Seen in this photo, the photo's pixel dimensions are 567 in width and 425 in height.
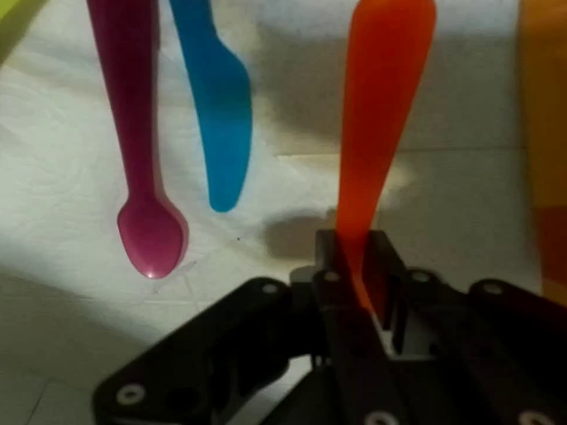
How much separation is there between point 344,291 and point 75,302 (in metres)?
0.22

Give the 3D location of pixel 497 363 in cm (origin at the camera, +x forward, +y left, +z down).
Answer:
(8.6, -4.2, 3.0)

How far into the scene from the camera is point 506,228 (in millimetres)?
200

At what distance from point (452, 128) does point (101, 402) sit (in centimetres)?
14.9

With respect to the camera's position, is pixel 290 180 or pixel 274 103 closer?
pixel 274 103

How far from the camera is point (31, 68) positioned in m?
0.17

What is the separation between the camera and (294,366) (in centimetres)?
30.7

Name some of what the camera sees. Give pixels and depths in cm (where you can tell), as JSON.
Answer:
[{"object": "orange spoon", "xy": [385, 82]}, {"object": "purple spoon", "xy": [152, 236], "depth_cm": 21.3}, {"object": "blue knife", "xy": [230, 130], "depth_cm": 17.8}]

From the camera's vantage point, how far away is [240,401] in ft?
0.36

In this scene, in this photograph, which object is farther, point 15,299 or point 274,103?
point 15,299

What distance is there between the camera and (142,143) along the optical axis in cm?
18.3

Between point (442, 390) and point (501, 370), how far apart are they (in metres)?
0.01

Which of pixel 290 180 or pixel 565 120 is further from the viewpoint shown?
pixel 290 180

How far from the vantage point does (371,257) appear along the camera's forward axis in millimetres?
158

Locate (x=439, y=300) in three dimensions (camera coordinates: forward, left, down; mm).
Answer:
(117, -42, 24)

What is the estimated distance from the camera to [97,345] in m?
0.32

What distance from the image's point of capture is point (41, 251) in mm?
245
